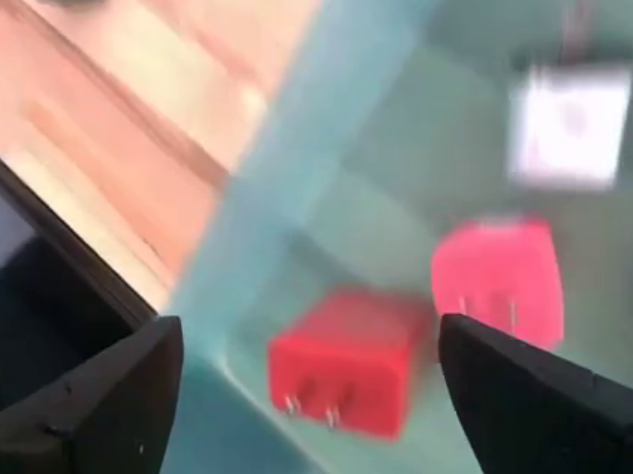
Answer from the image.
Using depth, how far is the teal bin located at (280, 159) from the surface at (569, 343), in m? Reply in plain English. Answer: That's roughly 0.131 metres.
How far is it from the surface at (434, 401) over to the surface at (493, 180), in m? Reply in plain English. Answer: It comes to 0.095 metres.
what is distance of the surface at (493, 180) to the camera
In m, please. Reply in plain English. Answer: That's 0.177 metres.
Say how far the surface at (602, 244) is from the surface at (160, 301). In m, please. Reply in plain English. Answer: The distance is about 0.207 metres.
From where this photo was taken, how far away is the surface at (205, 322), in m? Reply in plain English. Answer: About 0.253 metres.
